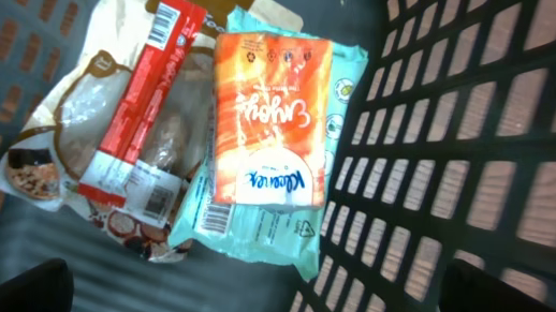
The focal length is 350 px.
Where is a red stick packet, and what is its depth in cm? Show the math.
Pixel: (178, 20)
Opposite edges: (97, 202), (185, 0)
Size in pixels = sqrt((185 - 97)^2 + (202 - 0)^2) = 220 px
Physical size ≈ 16.4 cm
Depth = focal length * physical size / size in pixels = 350 * 16.4 / 220 = 26.1 cm
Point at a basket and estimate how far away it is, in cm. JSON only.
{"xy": [462, 182], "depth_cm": 14.8}
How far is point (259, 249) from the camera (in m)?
0.187
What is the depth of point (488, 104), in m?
0.148
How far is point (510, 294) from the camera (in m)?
0.072
